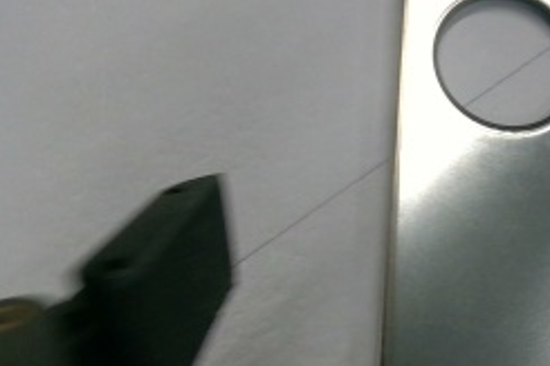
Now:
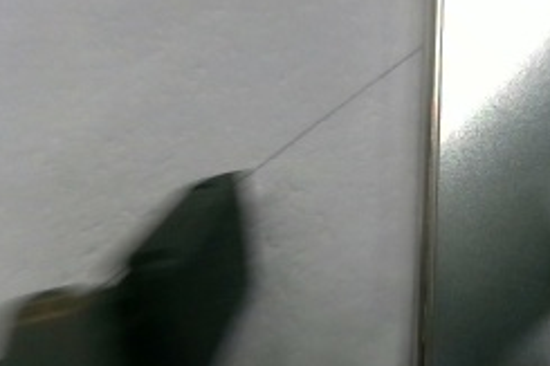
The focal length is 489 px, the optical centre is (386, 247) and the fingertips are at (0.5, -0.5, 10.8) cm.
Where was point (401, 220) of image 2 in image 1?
[370, 278]
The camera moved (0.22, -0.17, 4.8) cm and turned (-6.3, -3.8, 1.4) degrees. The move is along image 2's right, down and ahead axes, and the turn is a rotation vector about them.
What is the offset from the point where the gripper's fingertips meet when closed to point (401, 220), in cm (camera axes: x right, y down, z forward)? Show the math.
Match in image 1: (370, 278)
Lens distortion: small
With the camera's turn undone = (370, 278) rotated by (6.3, 3.8, -1.4) degrees = (403, 224)
Disparity in y = 224 − 220 = 4 px, too small to triangulate
Estimated depth ≈ 10.5 cm
Right of the camera = (x − centre x) × depth / focal length = (401 − 386) × 10.5 / 489 = 0.3 cm
Down from the camera = (y − centre y) × depth / focal length = (220 − 247) × 10.5 / 489 = -0.6 cm
From the fingertips = (right, down, depth) − fingertips = (0.3, -0.6, 10.5) − (0.5, -0.5, 10.8) = (-0.2, -0.1, -0.3) cm
Between the fingers? yes
